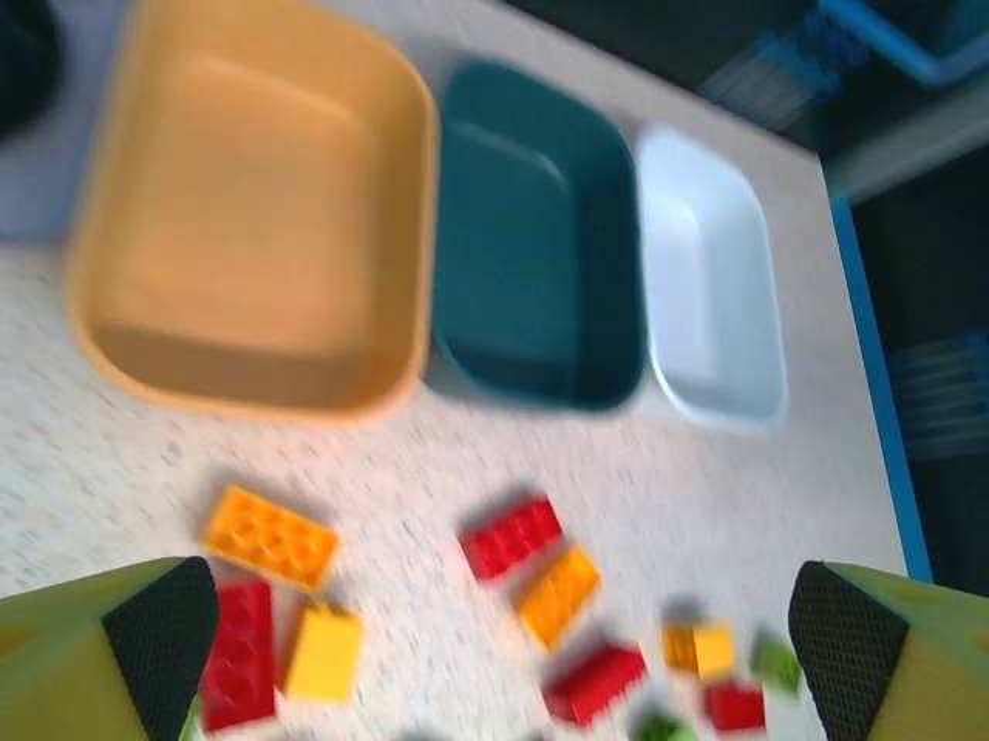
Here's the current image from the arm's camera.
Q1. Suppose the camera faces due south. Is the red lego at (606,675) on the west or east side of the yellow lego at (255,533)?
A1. west

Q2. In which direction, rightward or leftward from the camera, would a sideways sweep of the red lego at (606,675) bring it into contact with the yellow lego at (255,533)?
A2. leftward

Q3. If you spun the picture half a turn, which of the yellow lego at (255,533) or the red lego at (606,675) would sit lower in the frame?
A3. the yellow lego

